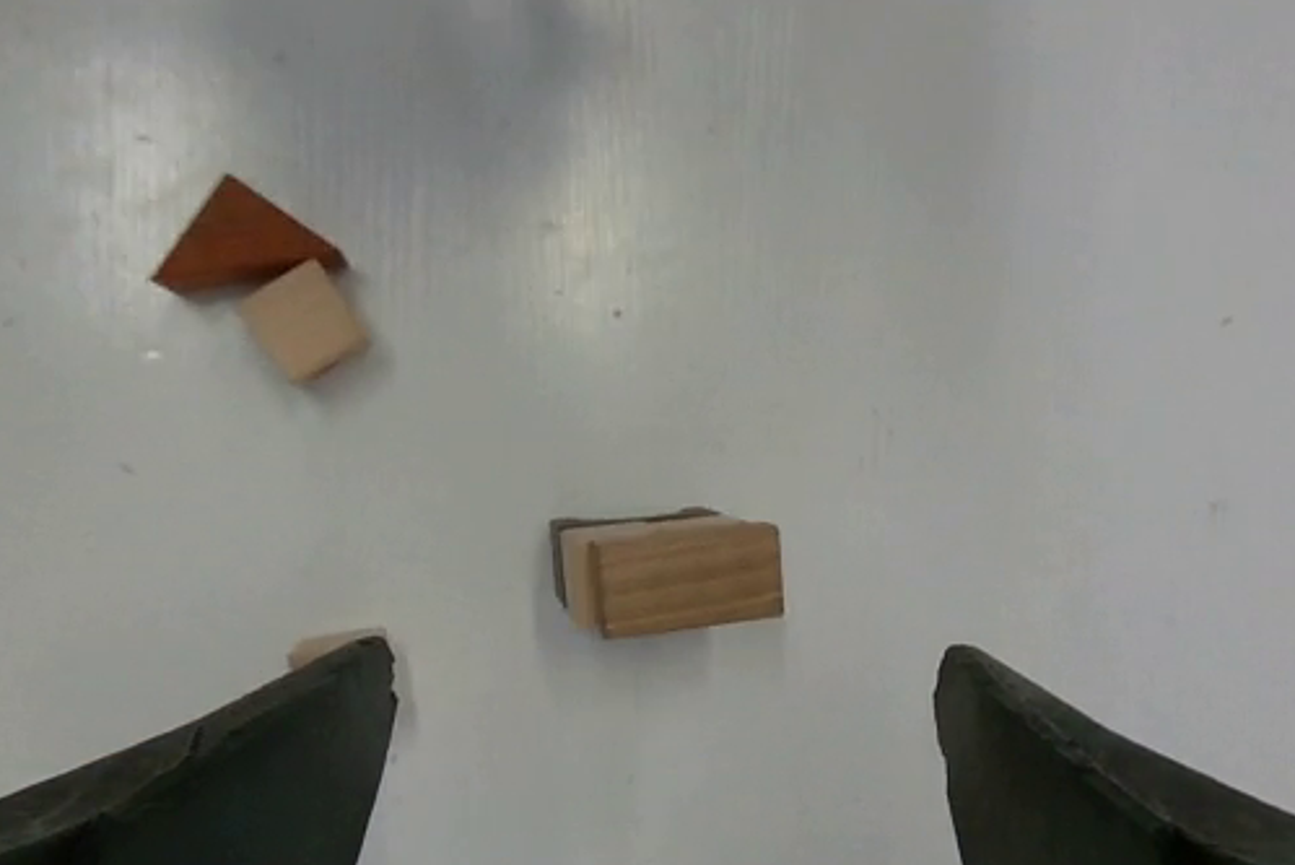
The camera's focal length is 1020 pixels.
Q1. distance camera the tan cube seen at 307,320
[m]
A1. It's about 0.326 m away.

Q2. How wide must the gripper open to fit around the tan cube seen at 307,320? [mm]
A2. roughly 31 mm

